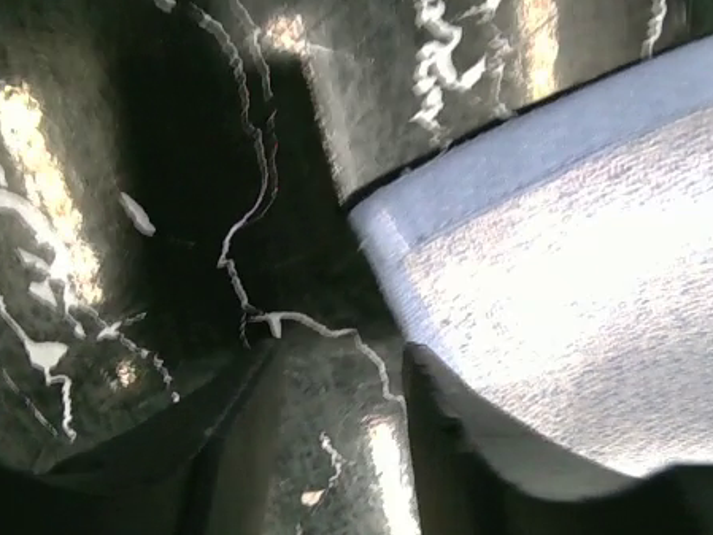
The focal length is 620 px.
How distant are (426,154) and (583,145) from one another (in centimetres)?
3.7

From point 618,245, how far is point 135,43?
118 mm

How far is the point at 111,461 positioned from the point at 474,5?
11.0 cm

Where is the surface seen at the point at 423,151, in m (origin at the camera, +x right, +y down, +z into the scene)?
(0.015, -0.026, 0.140)

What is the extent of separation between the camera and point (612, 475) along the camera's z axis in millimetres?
72

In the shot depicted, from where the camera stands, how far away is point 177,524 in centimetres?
6.5

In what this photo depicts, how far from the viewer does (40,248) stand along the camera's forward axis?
12.7 centimetres

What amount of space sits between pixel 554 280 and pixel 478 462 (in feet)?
0.285

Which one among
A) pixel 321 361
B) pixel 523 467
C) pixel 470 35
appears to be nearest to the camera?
pixel 523 467

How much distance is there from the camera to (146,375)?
14.5cm

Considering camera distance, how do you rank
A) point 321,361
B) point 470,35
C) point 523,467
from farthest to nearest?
1. point 321,361
2. point 470,35
3. point 523,467

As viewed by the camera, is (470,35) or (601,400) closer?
(470,35)

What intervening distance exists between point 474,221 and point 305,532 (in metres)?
0.104

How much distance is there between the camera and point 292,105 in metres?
0.128

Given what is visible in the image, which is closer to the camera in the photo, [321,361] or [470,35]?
[470,35]

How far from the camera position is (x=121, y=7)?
0.113 metres

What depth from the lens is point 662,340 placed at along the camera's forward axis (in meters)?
0.164

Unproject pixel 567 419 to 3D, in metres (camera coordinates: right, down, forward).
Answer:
(0.058, 0.042, 0.169)

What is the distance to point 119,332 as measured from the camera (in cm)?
13.9

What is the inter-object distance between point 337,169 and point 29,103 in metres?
0.062

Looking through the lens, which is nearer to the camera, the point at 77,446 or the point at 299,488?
the point at 77,446

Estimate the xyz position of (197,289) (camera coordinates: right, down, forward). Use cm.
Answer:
(-3.6, 0.5, 14.0)

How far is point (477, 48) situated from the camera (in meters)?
0.134
